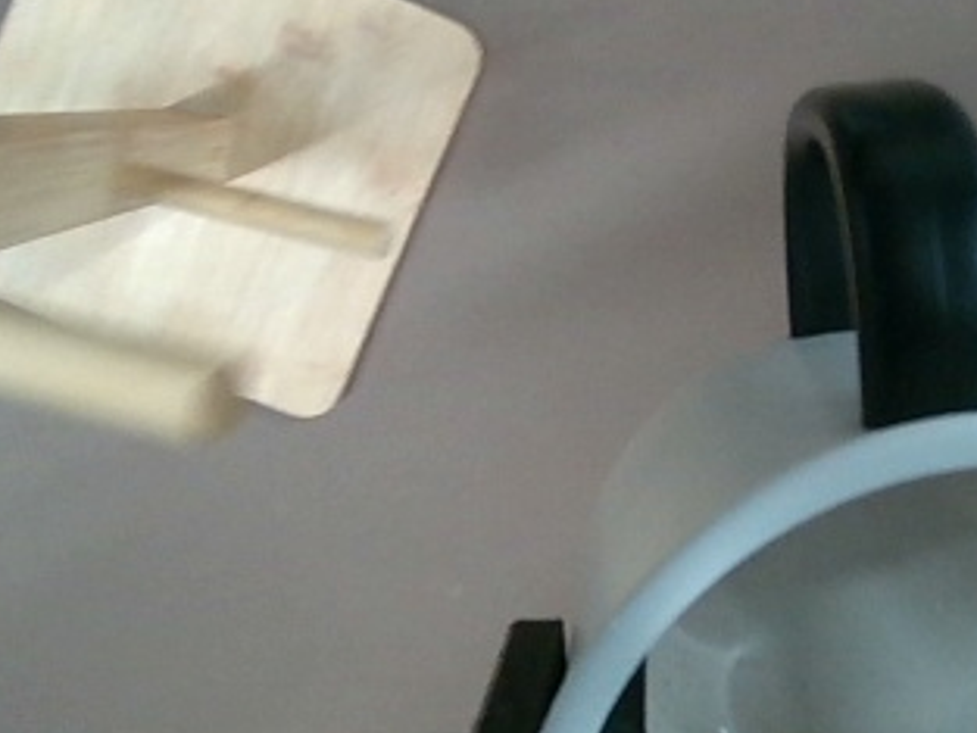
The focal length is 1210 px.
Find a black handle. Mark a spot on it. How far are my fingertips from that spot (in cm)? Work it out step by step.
Where the fingertips would meet: pixel (570, 732), depth ≈ 16.4 cm
Black handle: pixel (891, 185), depth ≈ 12.1 cm
Ahead = object depth - fingertip depth = 12.1 - 16.4 = -4.3 cm
Right of the fingertips ≈ 3.5 cm
Down from the fingertips ≈ -7.1 cm
Total distance = sqrt(ahead^2 + right^2 + down^2) = sqrt((-4.3)^2 + 3.5^2 + (-7.1)^2) = 9.0 cm
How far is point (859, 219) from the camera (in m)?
0.123
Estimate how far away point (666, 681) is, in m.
0.199
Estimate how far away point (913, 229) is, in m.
0.119
